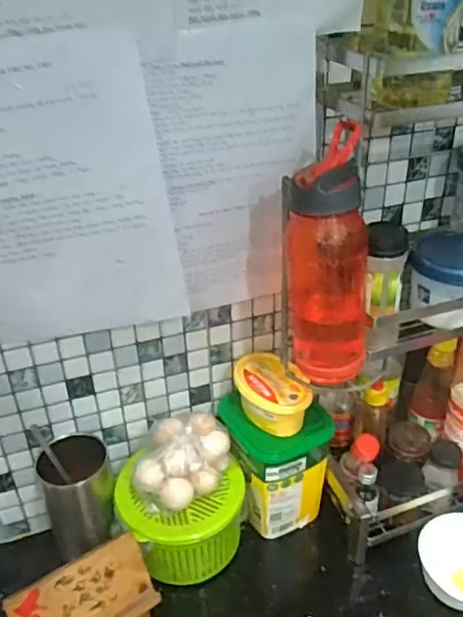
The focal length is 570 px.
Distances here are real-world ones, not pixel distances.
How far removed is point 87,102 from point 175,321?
28.3cm

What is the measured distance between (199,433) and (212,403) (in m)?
0.105

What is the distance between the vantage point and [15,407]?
0.684 m

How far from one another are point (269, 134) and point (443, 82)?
19.2cm

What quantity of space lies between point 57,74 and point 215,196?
0.626ft

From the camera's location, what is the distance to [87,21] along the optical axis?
1.577 ft

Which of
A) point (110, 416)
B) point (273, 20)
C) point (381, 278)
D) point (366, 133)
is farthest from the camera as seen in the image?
point (110, 416)

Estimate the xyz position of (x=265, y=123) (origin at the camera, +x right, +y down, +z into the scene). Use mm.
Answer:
(34, -186, 573)

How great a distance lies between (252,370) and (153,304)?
0.177m

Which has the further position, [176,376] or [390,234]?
[176,376]

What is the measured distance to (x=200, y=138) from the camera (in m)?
0.561

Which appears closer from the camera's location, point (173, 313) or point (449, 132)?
point (173, 313)

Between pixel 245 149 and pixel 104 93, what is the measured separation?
14.9 centimetres

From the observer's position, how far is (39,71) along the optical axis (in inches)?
19.35

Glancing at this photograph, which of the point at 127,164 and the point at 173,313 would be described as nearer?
the point at 127,164

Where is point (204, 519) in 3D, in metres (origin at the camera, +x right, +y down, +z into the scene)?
(-0.032, 0.251, 0.679)

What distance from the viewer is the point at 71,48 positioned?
48.9cm

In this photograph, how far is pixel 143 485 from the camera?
0.669 meters

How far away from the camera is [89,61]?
0.495m

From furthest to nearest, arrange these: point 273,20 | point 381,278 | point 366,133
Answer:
point 366,133, point 381,278, point 273,20

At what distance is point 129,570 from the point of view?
64.0 cm

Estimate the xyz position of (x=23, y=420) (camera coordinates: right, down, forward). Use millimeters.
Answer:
(-253, 136, 695)

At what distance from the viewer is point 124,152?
0.534 m
